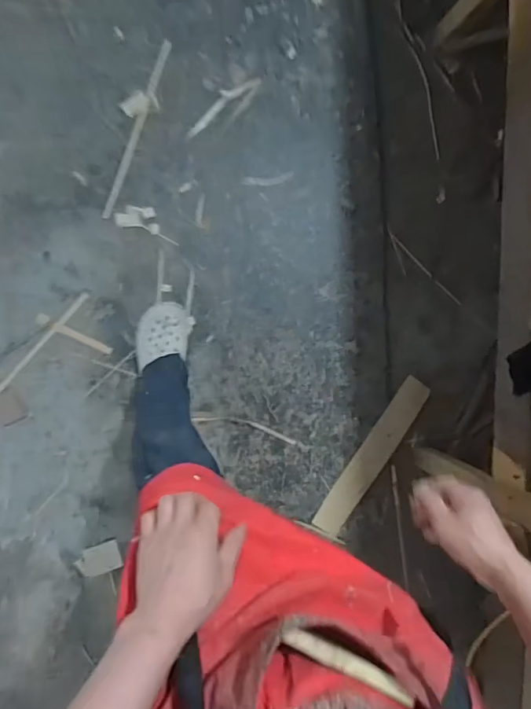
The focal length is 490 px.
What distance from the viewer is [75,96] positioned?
3.525 feet

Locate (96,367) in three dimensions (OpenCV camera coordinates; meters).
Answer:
(-0.382, 0.029, 1.101)

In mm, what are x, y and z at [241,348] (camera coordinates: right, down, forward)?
(-57, -14, 1161)

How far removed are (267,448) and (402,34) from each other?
1.035m

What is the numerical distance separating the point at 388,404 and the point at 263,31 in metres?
0.930

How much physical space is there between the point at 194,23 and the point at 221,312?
65.0 cm

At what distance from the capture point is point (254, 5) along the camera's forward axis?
1125mm

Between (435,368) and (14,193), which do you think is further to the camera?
(435,368)

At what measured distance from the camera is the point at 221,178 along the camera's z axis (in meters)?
1.138

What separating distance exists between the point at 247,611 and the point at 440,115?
118.2cm

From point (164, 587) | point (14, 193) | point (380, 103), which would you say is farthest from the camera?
point (380, 103)

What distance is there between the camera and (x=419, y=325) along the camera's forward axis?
123.8 cm

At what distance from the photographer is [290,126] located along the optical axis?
3.752 feet

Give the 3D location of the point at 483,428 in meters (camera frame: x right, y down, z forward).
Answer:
(0.536, 0.183, 1.202)

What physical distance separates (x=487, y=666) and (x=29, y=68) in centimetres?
161.9

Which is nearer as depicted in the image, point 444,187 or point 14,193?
point 14,193

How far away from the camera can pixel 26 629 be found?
1079mm

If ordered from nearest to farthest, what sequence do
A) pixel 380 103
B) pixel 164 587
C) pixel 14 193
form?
pixel 164 587 < pixel 14 193 < pixel 380 103

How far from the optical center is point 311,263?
1.173 metres

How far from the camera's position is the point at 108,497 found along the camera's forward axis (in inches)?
43.64

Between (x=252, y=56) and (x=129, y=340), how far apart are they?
0.713m

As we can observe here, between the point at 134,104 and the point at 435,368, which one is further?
the point at 435,368

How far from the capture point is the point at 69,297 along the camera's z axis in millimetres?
1080
